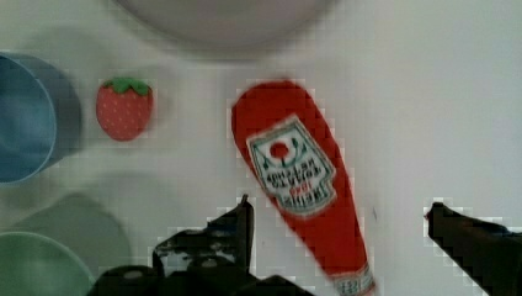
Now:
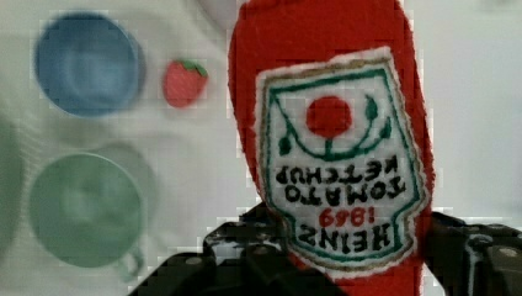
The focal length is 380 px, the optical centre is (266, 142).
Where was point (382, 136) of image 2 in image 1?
moved
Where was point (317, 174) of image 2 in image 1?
moved
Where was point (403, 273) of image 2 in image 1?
moved
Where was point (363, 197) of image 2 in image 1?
moved
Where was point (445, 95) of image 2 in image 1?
[489, 39]
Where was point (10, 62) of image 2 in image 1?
out of view
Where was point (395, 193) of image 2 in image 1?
moved
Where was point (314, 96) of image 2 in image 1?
moved
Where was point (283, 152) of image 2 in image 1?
moved
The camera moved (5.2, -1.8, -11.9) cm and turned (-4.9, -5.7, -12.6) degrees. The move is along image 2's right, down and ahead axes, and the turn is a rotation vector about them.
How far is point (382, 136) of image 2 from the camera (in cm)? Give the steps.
Same point in image 1: it moved, so can't triangulate
Depth by eye ≈ 12.9 cm
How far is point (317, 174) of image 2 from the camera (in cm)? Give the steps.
Same point in image 1: it moved, so can't triangulate
Depth by eye ≈ 13.2 cm
